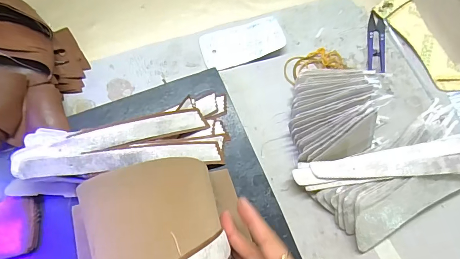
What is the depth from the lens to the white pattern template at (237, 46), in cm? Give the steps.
Opposite edges: (201, 55), (283, 32)
True size across the view ≈ 10.7 cm
Size in the image = √((283 − 201)² + (55 − 32)²) = 85 px
Focal length ≈ 330 px
Depth = focal length × true size ÷ size in the image = 330 × 10.7 ÷ 85 = 41.5 cm
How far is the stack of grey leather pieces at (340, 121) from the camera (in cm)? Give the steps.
Opposite edges: (292, 97), (392, 96)
True size across the view ≈ 11.2 cm
Size in the image = √((392 − 292)² + (97 − 96)²) = 100 px
Depth = focal length × true size ÷ size in the image = 330 × 11.2 ÷ 100 = 37.0 cm
